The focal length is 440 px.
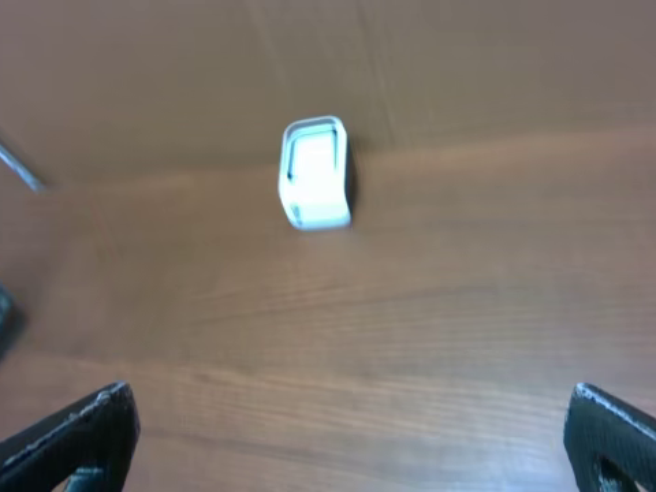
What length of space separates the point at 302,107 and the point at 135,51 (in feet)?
0.886

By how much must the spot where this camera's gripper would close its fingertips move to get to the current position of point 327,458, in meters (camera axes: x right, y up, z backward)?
(-0.005, -0.163, -0.318)

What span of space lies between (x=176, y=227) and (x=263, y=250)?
0.617 ft

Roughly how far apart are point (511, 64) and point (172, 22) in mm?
470

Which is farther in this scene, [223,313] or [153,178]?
[153,178]

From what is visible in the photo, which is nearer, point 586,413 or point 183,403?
point 586,413

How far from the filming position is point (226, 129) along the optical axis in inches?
29.96

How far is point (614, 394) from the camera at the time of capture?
367mm

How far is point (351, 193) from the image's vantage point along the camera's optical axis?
62.9cm

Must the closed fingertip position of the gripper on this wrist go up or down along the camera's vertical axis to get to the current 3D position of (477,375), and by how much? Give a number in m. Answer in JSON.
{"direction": "down", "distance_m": 0.089}

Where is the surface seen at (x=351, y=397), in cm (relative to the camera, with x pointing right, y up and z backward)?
(2.4, -15.1, -44.4)

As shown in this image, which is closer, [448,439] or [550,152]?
[448,439]

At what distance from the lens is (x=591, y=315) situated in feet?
1.369

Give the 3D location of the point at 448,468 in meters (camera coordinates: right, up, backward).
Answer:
(0.103, -0.190, -0.373)

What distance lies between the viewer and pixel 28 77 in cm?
79.5

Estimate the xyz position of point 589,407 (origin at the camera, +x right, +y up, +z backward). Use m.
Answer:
(0.051, -0.031, -0.083)

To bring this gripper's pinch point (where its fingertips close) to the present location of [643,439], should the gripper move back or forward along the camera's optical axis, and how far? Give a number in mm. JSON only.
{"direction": "back", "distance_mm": 27}

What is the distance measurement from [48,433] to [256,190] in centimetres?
66.9

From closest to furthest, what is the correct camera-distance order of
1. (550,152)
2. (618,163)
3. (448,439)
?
(448,439) < (618,163) < (550,152)

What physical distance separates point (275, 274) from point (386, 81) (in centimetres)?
30.8

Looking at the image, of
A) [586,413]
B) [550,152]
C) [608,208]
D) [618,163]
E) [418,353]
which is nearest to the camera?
[586,413]

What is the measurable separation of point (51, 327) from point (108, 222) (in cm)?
21.5

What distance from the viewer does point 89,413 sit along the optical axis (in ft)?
0.266

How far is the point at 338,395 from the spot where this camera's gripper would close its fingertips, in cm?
37.3

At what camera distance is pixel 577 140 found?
572mm

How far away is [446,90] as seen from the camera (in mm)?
601

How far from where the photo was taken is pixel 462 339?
0.445 metres
